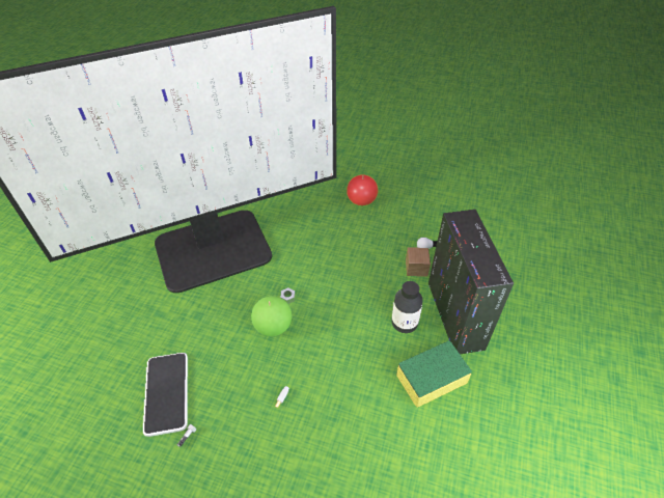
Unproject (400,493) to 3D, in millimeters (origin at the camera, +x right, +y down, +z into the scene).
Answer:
(101, 359, 741)

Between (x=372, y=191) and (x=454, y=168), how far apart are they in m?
0.255

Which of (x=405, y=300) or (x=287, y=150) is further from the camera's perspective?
(x=287, y=150)

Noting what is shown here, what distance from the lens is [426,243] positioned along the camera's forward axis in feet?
3.402

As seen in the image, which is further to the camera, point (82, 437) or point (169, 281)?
point (169, 281)

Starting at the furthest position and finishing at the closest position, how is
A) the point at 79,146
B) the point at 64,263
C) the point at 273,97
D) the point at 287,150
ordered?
the point at 64,263, the point at 287,150, the point at 273,97, the point at 79,146

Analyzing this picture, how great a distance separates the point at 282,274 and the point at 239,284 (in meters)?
0.089

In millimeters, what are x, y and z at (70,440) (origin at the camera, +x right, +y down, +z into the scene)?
(-415, 303, 799)

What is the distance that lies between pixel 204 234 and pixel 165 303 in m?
0.159

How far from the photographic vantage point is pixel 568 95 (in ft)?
4.742

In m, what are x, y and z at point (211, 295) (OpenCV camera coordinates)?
(-0.236, 0.090, 0.986)

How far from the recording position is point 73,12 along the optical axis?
1847 mm

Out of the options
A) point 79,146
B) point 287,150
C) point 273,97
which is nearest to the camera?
point 79,146

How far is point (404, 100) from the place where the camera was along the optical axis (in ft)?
4.723

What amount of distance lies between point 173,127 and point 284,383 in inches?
18.35

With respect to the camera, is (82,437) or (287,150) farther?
(287,150)

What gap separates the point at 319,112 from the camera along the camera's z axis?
92.4 centimetres

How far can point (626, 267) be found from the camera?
1022 mm

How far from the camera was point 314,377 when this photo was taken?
86.7 centimetres

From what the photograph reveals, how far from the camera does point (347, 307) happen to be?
3.160 feet

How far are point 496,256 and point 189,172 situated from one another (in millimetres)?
544

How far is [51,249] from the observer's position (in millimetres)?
894

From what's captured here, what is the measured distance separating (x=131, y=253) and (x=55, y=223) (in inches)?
8.36
